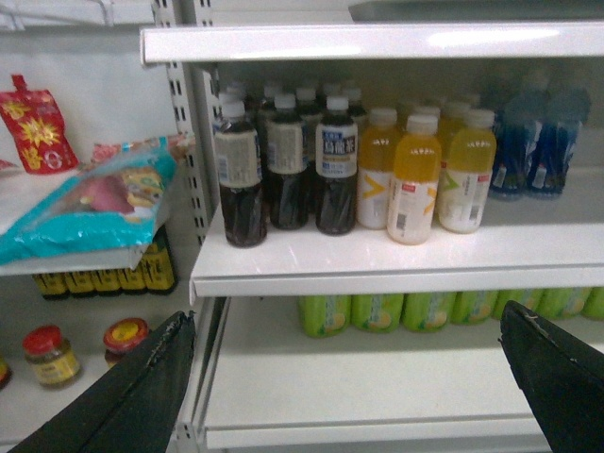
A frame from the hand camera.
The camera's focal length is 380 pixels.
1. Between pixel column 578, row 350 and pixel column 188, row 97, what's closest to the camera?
Pixel column 578, row 350, by the look of it.
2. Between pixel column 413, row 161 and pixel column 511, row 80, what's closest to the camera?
Pixel column 413, row 161, by the look of it.
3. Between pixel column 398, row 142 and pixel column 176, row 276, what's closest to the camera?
Pixel column 398, row 142, by the look of it.
